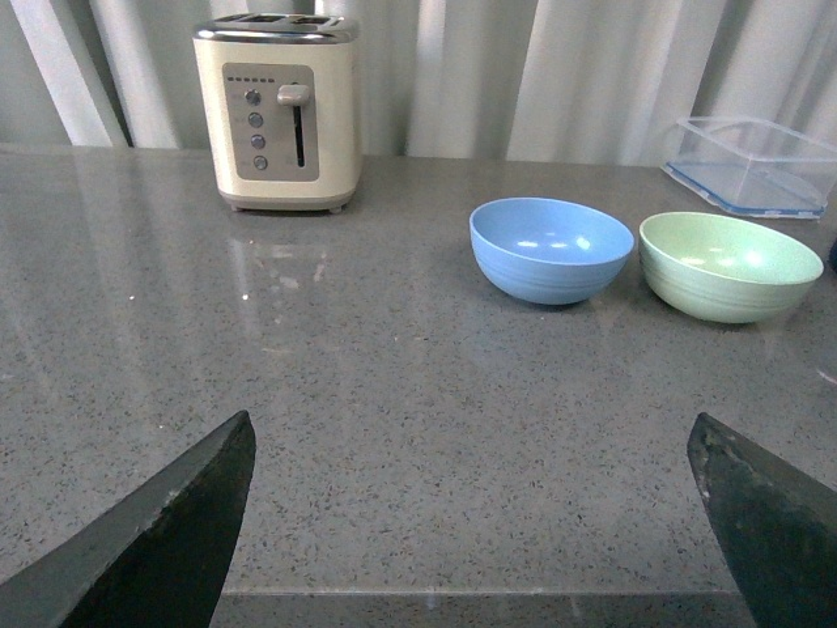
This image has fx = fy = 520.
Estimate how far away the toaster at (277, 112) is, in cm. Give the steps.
Real size ≈ 14.8 cm
Edges: (205, 115), (358, 110)
Size in the image = sqrt((358 - 205)^2 + (115 - 110)^2) = 153 px
Depth = focal length * real size / size in the image = 520 * 14.8 / 153 = 50.3 cm
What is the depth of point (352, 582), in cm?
22.6
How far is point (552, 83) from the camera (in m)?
0.730
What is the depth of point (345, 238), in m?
0.530
